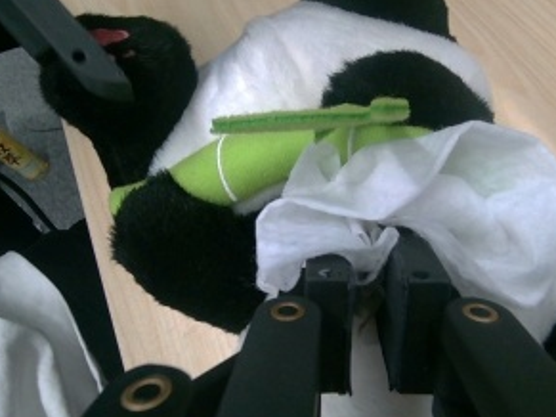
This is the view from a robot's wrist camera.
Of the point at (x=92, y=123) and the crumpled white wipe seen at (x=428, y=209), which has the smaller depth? the crumpled white wipe seen at (x=428, y=209)
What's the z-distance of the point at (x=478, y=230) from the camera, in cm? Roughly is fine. 9 centimeters
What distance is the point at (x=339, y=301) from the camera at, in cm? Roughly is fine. 8 centimeters
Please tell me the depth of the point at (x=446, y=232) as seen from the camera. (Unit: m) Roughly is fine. 0.09 meters
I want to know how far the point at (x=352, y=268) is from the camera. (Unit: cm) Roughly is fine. 8 centimeters
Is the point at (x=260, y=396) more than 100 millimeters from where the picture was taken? no
